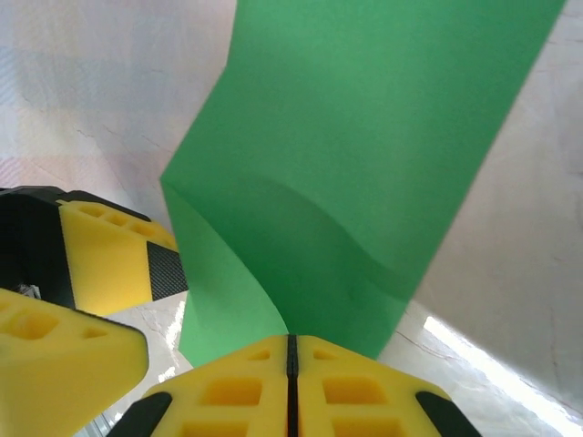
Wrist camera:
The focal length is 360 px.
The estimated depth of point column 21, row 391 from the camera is 0.08 metres.
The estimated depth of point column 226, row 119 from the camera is 0.14 metres.
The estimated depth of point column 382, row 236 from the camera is 0.11 metres.
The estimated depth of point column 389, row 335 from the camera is 0.11 metres.
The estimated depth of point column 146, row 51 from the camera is 0.17 metres.
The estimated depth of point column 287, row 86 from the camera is 0.12 metres.
